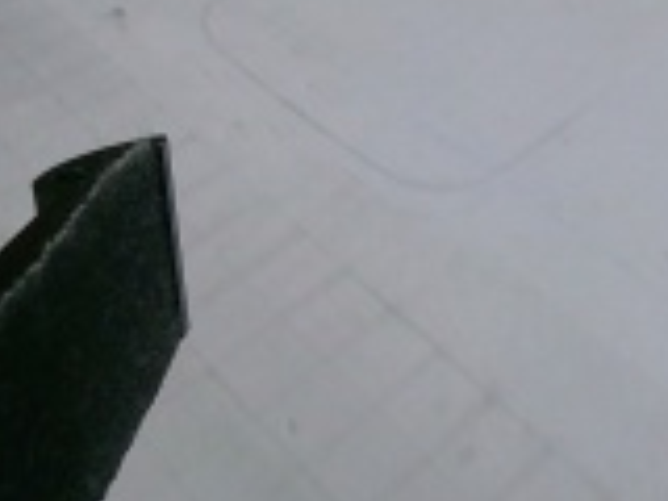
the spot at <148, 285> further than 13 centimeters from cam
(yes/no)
No
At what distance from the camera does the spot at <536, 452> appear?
Around 22.8 centimeters
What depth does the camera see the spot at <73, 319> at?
Around 8.0 centimeters
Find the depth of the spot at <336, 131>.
Around 30.5 centimeters
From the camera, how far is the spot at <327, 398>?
Around 24.3 centimeters
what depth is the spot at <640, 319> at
Around 24.9 centimeters
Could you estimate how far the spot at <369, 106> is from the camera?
Around 31.2 centimeters
